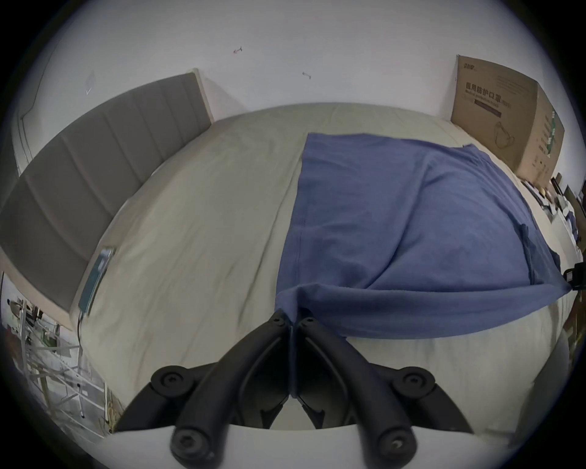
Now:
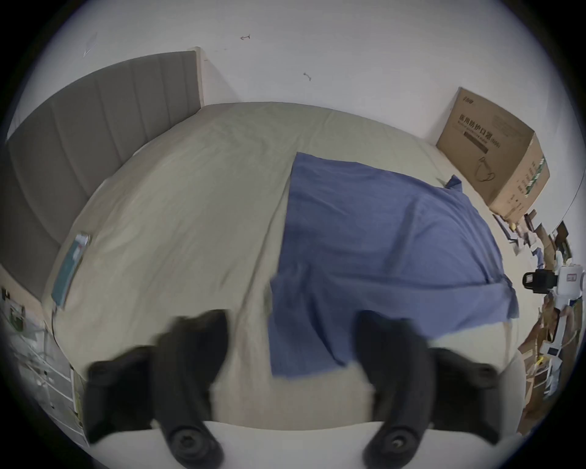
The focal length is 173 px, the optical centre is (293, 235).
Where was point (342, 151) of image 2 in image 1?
[350, 137]
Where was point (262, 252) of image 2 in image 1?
[269, 240]
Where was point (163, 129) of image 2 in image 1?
[177, 149]
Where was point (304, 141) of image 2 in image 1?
[311, 134]
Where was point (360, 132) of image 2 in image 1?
[369, 117]
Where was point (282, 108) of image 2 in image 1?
[288, 110]
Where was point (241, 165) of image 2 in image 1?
[249, 164]
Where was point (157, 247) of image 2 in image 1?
[171, 248]
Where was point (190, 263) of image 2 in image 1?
[199, 258]
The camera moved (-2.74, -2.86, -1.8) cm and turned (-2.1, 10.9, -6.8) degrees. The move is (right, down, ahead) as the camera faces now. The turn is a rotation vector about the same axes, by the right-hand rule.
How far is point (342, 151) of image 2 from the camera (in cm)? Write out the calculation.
Same point in image 1: (350, 137)
Lens distortion: too large to triangulate
Estimated depth ≈ 41.2 cm
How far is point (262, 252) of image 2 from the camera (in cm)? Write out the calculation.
Same point in image 1: (269, 240)
Lens distortion: small
Corrected for the turn = (269, 240) rotated by (2.1, -10.9, 6.8) degrees = (234, 229)
Parallax in x = 234 - 262 = -28 px
Pixels from centre = 234 - 293 = -59 px
Depth = (focal length · move right - pixels from centre · move ahead) / parallax = (173 · (-2.74) - (-59) · (-1.8)) / (-28) = (-474.02 - 106.2) / (-28) = -580.22 / (-28) = 20.7 cm
